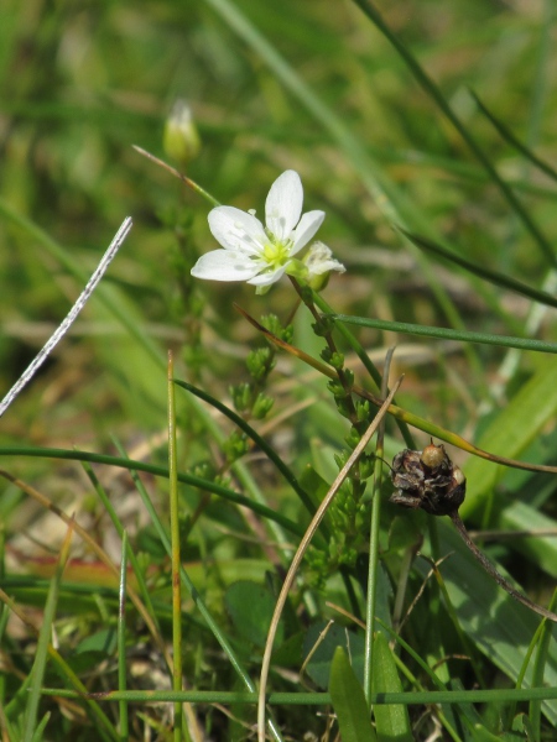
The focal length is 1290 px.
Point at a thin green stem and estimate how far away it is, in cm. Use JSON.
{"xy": [123, 642], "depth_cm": 9.1}
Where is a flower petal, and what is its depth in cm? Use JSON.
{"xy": [225, 266], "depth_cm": 9.1}
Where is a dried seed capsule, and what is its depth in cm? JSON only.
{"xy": [427, 481], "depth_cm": 8.7}
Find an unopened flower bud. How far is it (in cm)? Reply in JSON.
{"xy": [181, 135], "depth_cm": 11.9}
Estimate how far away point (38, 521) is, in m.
0.133
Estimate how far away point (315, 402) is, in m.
0.123
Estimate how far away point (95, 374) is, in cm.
16.3
